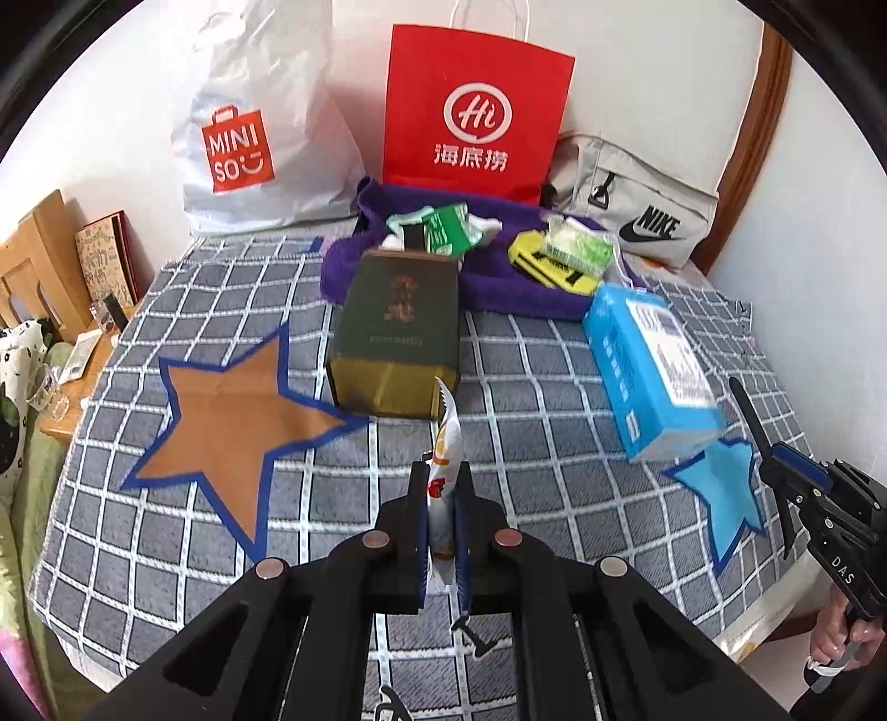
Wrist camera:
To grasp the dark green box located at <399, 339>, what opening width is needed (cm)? Around 7.6 cm across.
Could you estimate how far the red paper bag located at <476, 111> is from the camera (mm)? Estimated at 318 mm.
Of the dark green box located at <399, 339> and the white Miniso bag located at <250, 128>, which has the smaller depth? the dark green box
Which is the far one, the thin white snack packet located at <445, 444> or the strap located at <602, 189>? That's the strap.
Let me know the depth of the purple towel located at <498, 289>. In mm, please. Roughly 294 mm from the viewpoint.
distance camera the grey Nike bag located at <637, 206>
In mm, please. 402 mm or so.
